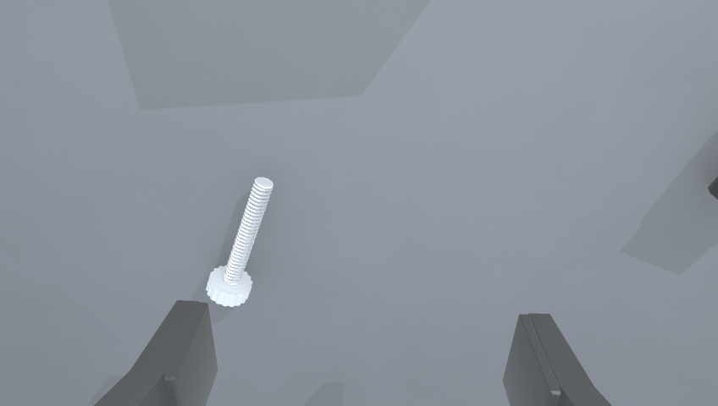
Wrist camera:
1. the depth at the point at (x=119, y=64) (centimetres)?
13.6 cm
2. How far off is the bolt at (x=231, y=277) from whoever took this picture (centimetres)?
15.9 cm
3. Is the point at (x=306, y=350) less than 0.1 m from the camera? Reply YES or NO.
NO
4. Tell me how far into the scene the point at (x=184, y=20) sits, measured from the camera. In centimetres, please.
12.9 cm
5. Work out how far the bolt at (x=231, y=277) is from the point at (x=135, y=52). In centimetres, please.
7.3 cm
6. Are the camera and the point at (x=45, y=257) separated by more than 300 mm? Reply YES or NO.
NO
